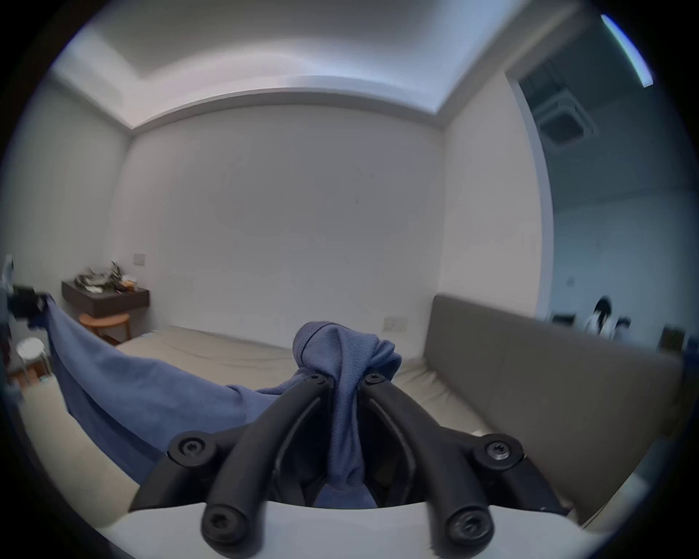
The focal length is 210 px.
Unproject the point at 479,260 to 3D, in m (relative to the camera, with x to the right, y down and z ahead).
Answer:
(0.726, -0.109, 1.009)

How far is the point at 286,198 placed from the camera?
1.283 metres

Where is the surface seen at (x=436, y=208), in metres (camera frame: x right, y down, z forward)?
(0.644, -0.529, 1.393)

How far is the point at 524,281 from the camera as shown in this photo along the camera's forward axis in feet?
2.247

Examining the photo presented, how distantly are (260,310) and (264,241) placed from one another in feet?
1.527

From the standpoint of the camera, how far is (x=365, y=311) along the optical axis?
1.379 m

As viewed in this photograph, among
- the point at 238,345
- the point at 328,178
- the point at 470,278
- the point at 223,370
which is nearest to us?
the point at 223,370

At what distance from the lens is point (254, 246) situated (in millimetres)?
1278

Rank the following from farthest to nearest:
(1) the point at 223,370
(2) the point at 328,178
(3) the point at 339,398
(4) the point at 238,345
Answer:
(2) the point at 328,178, (4) the point at 238,345, (1) the point at 223,370, (3) the point at 339,398

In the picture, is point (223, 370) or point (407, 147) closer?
point (223, 370)

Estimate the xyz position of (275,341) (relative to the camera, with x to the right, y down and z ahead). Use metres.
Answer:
(-0.511, 0.422, 1.323)

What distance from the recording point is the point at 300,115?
4.080 feet

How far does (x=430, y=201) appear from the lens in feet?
4.544

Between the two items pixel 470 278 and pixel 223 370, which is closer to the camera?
pixel 223 370

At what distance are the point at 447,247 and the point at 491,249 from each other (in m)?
0.434

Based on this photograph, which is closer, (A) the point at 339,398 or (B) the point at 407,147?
(A) the point at 339,398

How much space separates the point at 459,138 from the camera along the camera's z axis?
114.9cm

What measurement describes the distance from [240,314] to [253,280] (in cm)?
26.2

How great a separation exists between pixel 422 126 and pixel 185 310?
240.0 centimetres

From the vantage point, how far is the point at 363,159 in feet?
4.323

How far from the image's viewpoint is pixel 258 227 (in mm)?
1274

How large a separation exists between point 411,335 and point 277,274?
1027mm

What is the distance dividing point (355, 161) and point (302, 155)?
14.78 inches
